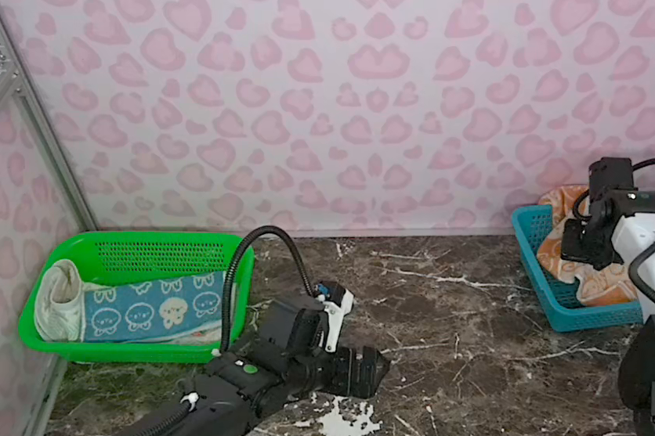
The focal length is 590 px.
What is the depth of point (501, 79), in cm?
100.4
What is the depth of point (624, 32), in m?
0.943
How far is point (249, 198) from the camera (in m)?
1.198
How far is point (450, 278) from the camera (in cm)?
115.5
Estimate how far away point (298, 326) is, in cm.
67.0
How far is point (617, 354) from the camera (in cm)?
103.8
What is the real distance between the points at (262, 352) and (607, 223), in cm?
51.0
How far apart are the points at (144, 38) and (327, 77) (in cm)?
30.3
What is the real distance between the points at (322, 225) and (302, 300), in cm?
58.3
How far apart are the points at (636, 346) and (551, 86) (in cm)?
53.1
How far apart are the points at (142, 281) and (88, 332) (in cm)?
13.5
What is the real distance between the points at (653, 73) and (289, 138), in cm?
64.0
